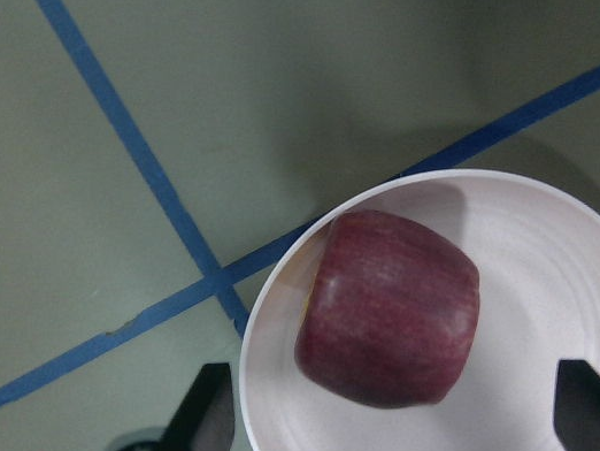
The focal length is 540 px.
**Question:** If the plate at pixel (551, 315) were picked up and set down at the apple, which way would it have moved across the image: left or right?
**Answer:** left

**Question:** If we drive the gripper forward 30 cm, do the fingertips go past the point where they'd be even with the plate at pixel (551, 315)? Answer yes or no.
**Answer:** yes

